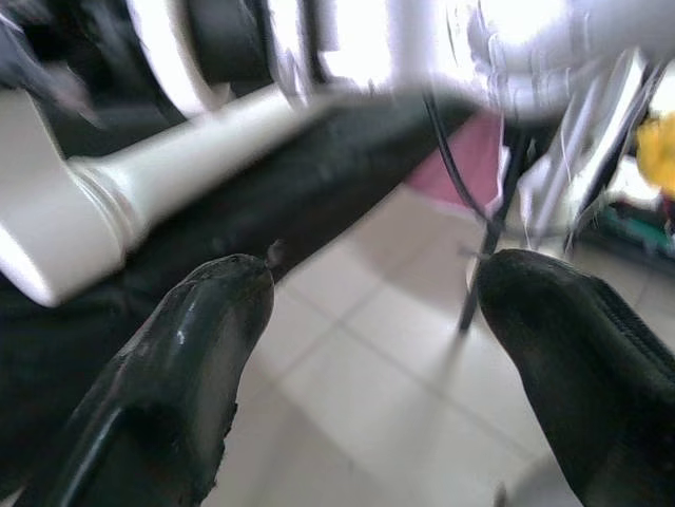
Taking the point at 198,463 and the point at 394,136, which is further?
the point at 394,136

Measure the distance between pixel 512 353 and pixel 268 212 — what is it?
202 millimetres

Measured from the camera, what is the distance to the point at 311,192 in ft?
0.96

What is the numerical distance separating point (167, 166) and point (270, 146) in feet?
0.29

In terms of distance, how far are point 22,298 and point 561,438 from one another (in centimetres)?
23.9

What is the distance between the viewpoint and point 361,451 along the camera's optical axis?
84.3 cm

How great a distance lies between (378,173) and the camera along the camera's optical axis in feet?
1.09

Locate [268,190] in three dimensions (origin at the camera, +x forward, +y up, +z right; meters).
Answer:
(0.284, 0.039, -0.049)

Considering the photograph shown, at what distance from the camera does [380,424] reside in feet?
2.85

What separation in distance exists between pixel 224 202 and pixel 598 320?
0.24 metres

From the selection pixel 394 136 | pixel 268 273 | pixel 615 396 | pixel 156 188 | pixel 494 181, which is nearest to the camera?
pixel 615 396

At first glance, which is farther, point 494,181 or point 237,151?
point 494,181

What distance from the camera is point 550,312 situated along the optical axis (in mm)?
76

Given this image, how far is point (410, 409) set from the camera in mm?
884

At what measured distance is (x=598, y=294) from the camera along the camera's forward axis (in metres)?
0.07

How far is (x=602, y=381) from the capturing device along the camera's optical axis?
2.50 inches

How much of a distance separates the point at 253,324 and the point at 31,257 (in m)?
0.17

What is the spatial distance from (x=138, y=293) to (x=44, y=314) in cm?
4.3

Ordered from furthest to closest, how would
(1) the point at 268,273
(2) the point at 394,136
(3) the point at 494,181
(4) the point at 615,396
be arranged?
(3) the point at 494,181 > (2) the point at 394,136 > (1) the point at 268,273 > (4) the point at 615,396

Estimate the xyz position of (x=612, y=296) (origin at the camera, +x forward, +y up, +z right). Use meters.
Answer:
(0.070, -0.008, 0.044)

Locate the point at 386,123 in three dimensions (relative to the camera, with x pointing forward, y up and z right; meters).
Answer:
(0.361, 0.106, 0.037)

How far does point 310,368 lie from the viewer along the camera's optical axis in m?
0.95
